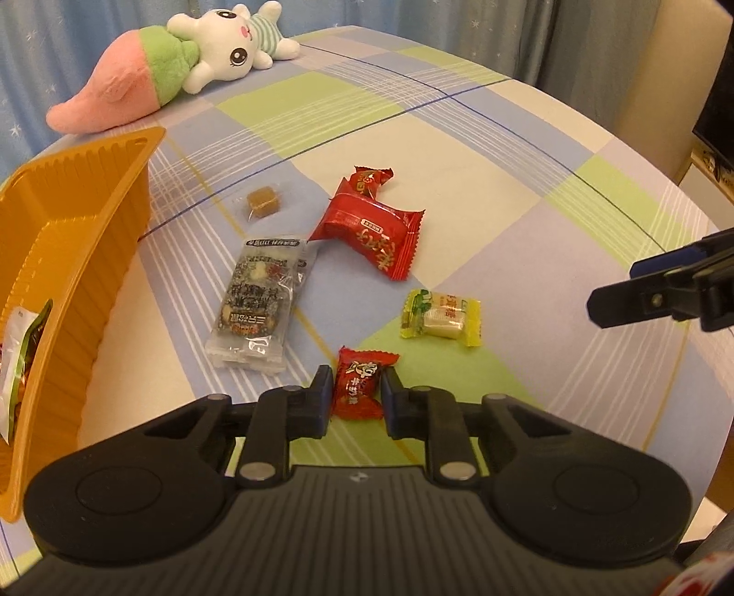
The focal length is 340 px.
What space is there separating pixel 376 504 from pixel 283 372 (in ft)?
0.417

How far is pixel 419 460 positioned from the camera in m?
0.148

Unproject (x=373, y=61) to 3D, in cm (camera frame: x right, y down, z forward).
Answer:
(2.2, -33.3, 41.7)

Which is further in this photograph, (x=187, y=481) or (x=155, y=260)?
(x=155, y=260)

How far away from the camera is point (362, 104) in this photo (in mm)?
333

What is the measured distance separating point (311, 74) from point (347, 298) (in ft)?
1.159

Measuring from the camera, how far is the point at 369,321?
19.1cm

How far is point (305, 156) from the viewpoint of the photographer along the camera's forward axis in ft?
0.911

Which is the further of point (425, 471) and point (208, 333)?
point (208, 333)

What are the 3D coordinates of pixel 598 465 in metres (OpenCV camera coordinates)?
(0.051, 0.037, 0.052)

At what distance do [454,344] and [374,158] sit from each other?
0.174 m

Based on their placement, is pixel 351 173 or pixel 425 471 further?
pixel 351 173

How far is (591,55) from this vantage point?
0.752 m

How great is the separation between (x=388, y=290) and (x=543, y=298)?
3.98 inches

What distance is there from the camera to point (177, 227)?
235 millimetres

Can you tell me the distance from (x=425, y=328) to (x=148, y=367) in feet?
0.532

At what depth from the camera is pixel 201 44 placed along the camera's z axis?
0.330 metres

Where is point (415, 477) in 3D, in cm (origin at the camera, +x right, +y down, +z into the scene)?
(1.1, 3.7, 5.9)

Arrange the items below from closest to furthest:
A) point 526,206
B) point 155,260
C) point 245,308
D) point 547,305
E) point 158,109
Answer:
point 245,308 < point 547,305 < point 155,260 < point 526,206 < point 158,109

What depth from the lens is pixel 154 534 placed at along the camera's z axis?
1.51 inches

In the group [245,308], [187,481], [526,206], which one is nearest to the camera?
[187,481]

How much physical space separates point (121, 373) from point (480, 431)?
0.651 ft

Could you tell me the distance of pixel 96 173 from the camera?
0.213 m
